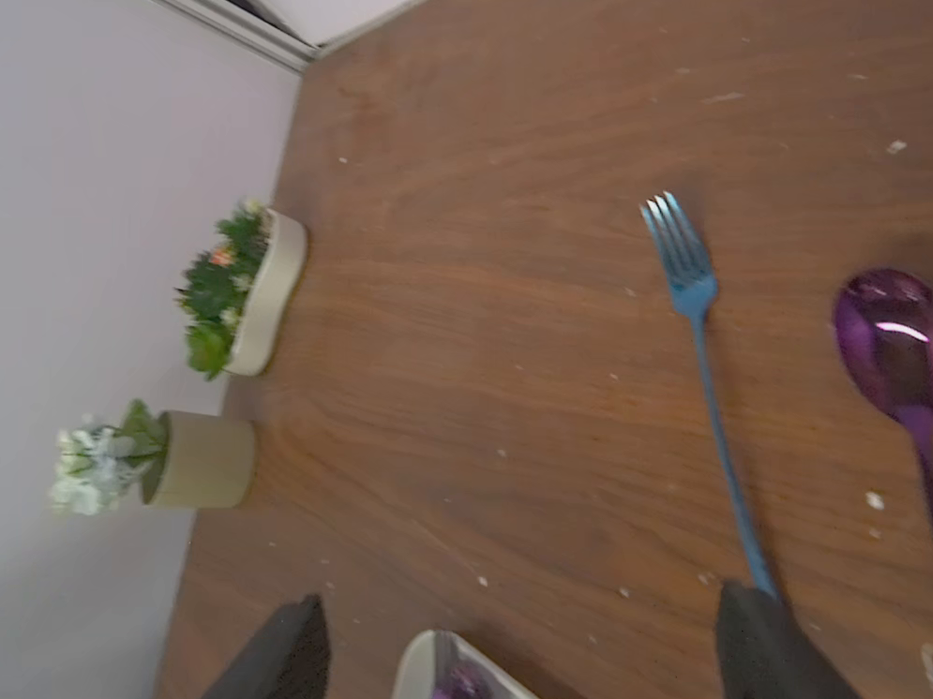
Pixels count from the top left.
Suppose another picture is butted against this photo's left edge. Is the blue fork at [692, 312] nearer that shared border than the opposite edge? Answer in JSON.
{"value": "no"}
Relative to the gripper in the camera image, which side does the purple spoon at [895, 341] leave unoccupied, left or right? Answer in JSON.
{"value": "left"}
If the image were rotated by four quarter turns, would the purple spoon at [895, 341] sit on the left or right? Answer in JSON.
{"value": "right"}
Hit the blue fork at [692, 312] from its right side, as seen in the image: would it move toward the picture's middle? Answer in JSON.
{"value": "yes"}
